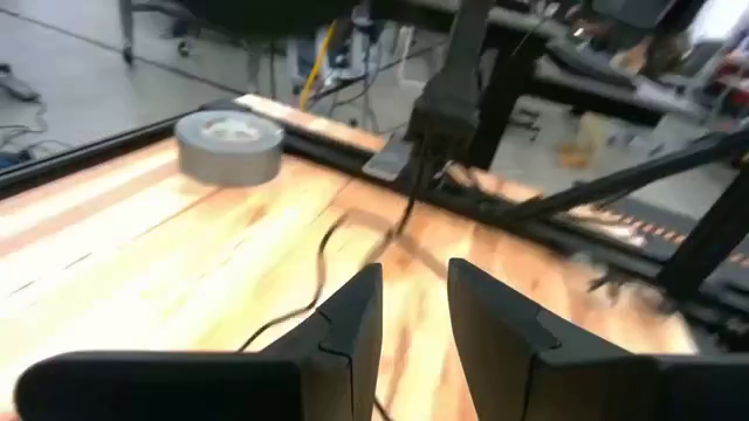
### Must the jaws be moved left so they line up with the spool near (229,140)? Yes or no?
Yes.

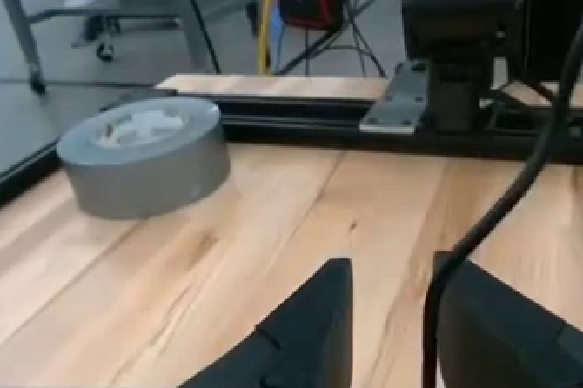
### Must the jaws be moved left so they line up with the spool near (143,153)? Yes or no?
Yes.

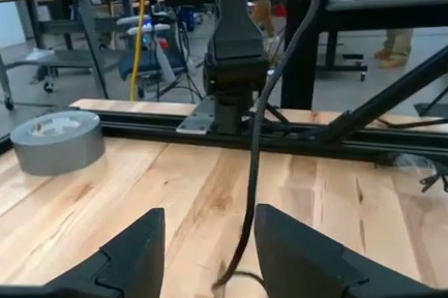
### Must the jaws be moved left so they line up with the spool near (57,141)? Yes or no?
Yes.

